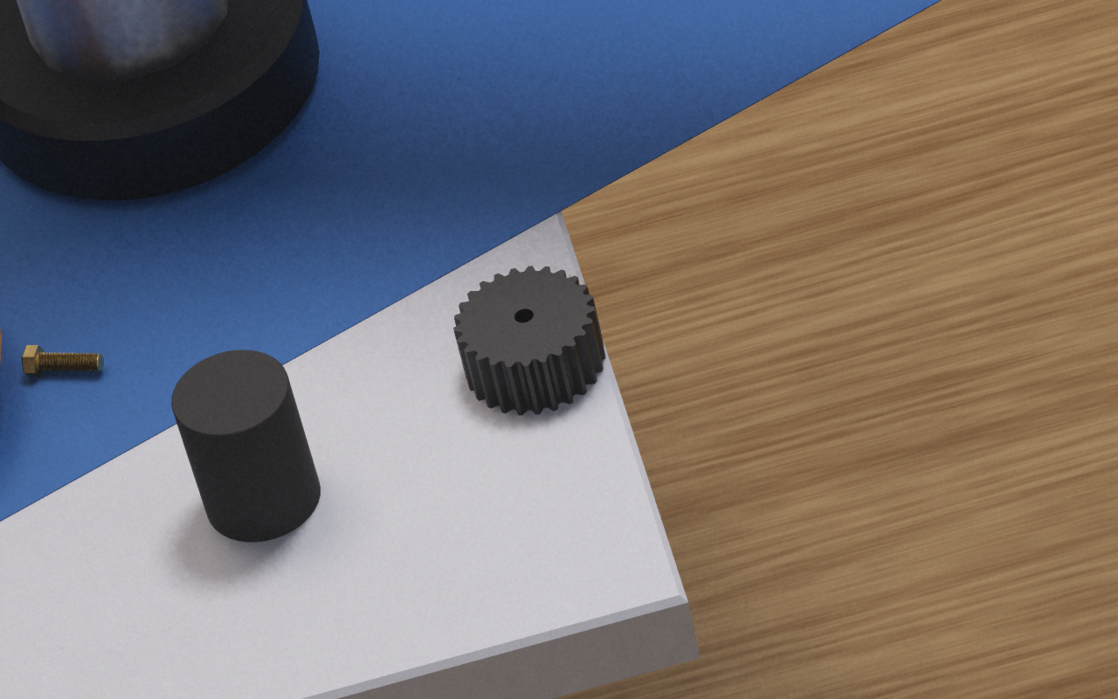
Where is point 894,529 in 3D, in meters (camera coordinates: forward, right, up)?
(2.169, 0.170, -0.091)

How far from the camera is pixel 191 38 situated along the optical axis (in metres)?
1.439

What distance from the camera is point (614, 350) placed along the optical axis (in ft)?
7.527

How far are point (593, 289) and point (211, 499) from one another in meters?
1.025

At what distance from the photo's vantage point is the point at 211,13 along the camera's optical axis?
4.737ft

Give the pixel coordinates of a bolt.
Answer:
(58, 361)

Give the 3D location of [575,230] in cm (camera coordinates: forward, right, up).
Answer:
(236.7, 0.9, 6.6)

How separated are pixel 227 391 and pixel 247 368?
11 millimetres

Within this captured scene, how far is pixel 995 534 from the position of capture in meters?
2.155

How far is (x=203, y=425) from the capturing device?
4.249ft

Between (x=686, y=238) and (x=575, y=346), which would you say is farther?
(x=686, y=238)

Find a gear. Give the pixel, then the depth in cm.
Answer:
(529, 340), 133.6 cm

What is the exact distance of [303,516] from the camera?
132.5cm

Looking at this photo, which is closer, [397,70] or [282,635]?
[282,635]

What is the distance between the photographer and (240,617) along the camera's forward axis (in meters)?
1.303

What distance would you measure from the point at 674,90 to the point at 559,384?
14.6cm

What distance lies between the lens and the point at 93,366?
1385 mm

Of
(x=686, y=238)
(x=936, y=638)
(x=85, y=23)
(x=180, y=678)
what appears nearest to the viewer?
(x=180, y=678)

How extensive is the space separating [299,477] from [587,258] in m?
1.041
